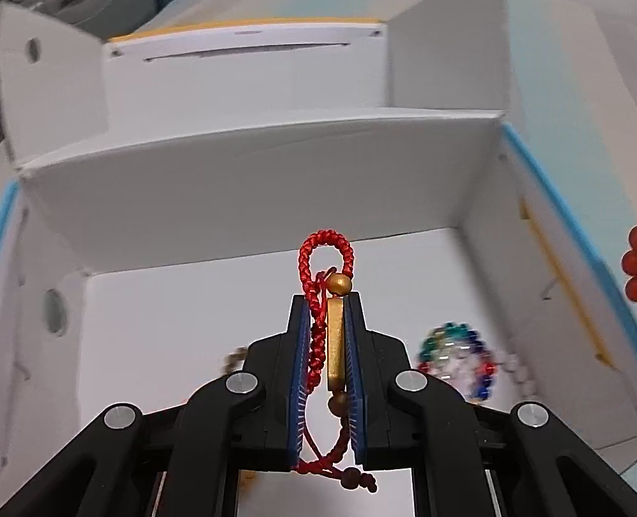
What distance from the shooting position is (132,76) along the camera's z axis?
1.236 ft

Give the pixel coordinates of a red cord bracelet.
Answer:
(327, 301)

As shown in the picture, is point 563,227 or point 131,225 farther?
point 131,225

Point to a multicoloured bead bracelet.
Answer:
(458, 359)

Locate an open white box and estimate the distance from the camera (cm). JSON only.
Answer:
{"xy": [263, 180], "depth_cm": 24.9}

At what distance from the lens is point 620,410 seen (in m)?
0.163

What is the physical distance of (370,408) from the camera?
0.248 feet

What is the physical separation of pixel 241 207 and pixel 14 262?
6.21 inches

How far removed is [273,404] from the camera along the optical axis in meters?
0.078

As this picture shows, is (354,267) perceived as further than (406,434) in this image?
Yes

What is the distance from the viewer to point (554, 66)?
1.919 ft

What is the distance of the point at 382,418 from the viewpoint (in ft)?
0.241

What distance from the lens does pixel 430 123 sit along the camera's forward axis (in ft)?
0.777

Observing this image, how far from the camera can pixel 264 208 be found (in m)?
0.270

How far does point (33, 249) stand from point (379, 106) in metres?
0.398

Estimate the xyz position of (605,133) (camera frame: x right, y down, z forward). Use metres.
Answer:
(0.447, -0.182, 0.467)

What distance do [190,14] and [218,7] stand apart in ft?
0.189

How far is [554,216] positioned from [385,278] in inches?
5.45

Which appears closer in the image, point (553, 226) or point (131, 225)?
point (553, 226)

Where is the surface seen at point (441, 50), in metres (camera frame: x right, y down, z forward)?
(0.113, -0.188, 0.310)
